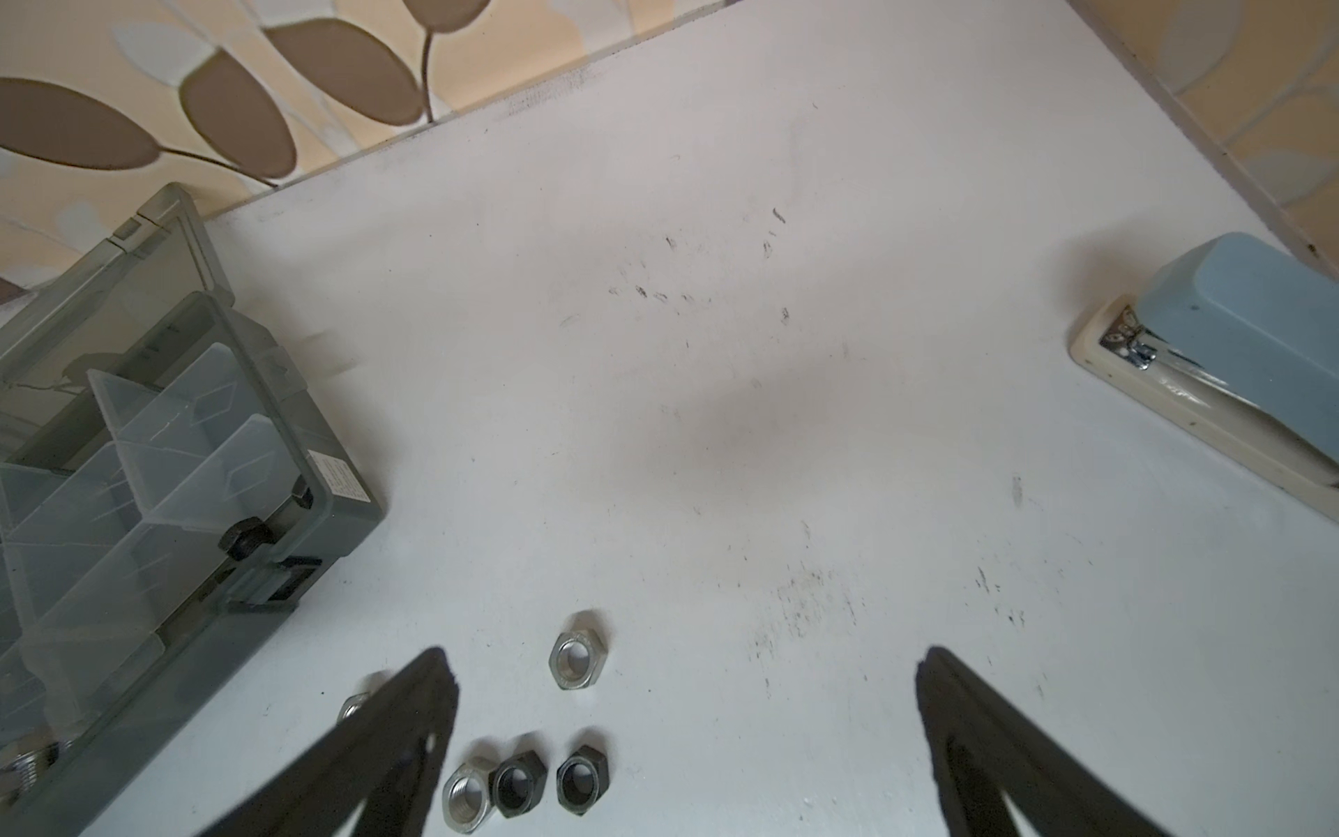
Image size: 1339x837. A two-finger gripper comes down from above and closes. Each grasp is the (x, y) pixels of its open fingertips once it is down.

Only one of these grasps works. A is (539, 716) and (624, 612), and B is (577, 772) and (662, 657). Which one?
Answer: A

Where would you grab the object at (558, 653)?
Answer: [[573, 607], [589, 715]]

